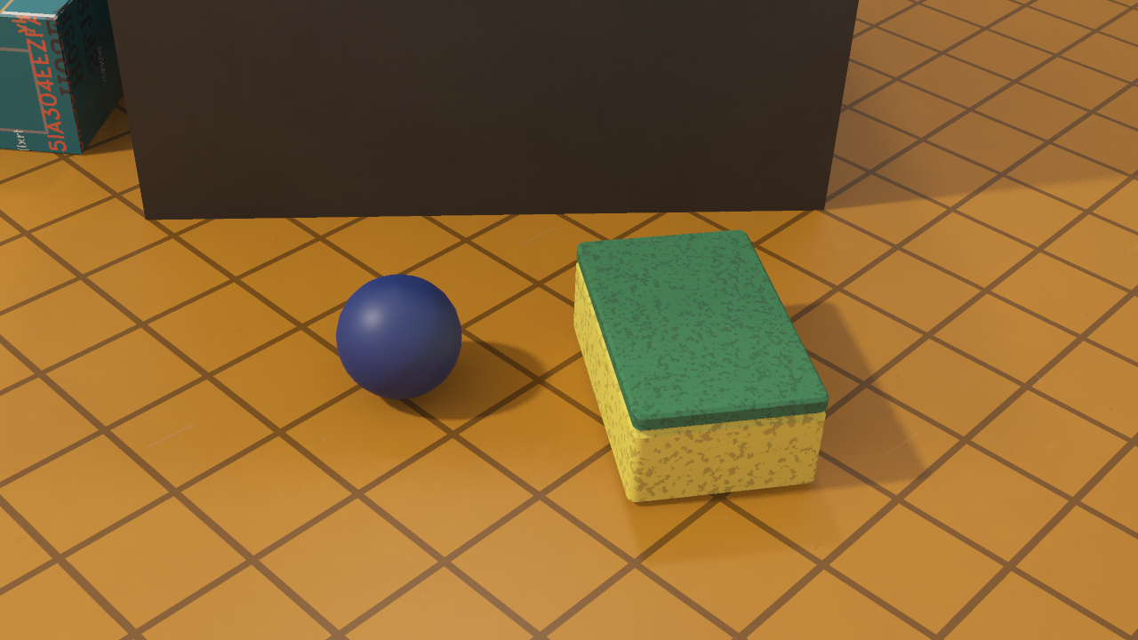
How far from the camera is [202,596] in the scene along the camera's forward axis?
0.397 meters

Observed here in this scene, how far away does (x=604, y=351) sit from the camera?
0.446 meters

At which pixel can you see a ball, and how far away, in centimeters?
(398, 336), 44.0 centimeters

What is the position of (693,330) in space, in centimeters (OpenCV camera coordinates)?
(3.8, 0.3, 44.2)

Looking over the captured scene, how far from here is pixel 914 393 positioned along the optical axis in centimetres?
47.7

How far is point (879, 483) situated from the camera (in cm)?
44.2

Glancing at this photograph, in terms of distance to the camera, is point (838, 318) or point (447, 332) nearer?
point (447, 332)

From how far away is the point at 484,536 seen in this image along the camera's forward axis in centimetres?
41.9

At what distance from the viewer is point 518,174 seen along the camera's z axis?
0.544 metres

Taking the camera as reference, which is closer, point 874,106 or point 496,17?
point 496,17

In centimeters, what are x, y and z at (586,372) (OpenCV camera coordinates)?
(0.6, 1.7, 48.0)

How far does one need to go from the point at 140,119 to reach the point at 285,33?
2.52 inches

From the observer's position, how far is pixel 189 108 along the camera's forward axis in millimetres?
517

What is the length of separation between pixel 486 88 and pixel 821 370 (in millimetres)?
156

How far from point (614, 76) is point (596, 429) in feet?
0.456

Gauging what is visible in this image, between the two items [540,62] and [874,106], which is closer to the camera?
[540,62]

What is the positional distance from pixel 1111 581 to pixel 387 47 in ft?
0.963

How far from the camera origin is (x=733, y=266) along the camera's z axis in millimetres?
470
